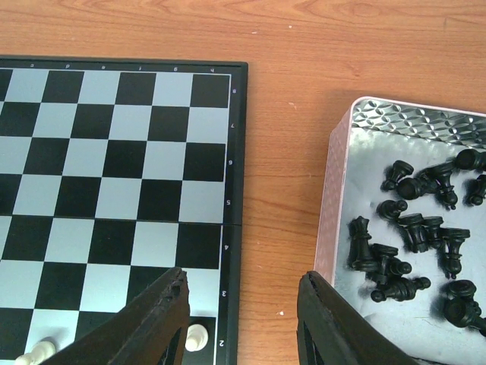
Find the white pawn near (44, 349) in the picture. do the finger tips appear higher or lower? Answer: The finger tips are higher in the picture.
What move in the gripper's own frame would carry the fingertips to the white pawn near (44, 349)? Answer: 13.2 centimetres to the left, 11.3 centimetres down and 4.8 centimetres forward, relative to the hand.
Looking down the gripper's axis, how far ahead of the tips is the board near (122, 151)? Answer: 14.9 centimetres more.
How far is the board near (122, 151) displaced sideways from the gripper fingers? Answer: I'd say 9.9 centimetres to the left.
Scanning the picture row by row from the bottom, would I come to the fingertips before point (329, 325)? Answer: No.
